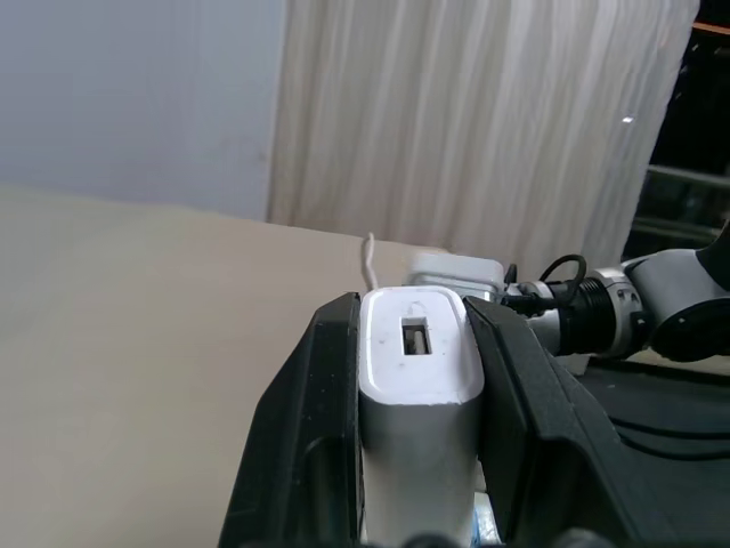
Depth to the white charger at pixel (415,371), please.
In camera coordinates, the white charger at pixel (415,371) has a depth of 8 centimeters.
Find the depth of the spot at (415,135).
The distance from the camera to the spot at (415,135) is 147 centimeters.
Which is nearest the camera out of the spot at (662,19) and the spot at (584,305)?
In the depth comparison of the spot at (662,19) and the spot at (584,305), the closer one is the spot at (584,305).
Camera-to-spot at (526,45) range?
Judging by eye, the spot at (526,45) is 138 centimeters from the camera.
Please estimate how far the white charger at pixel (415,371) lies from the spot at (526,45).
The spot at (526,45) lies at a distance from the white charger at pixel (415,371) of about 158 centimeters.
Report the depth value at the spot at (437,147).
The spot at (437,147) sits 150 centimeters from the camera.
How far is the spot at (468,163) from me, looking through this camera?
Along the camera's viewing axis, the spot at (468,163) is 151 centimeters out.
